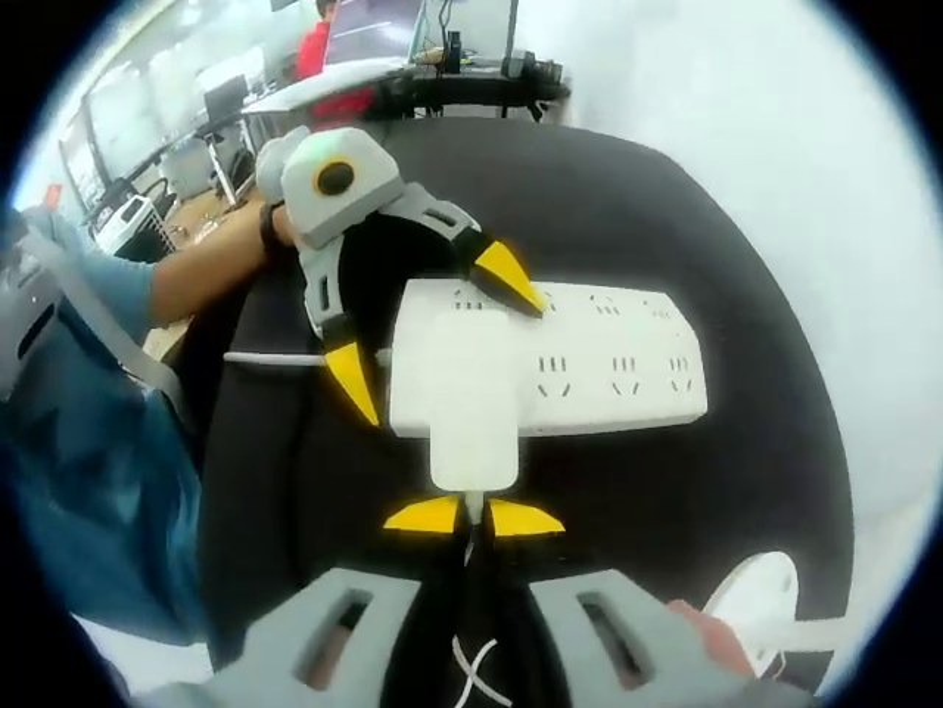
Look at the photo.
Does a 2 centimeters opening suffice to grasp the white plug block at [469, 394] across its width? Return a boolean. False
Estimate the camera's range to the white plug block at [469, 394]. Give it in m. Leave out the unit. 0.109
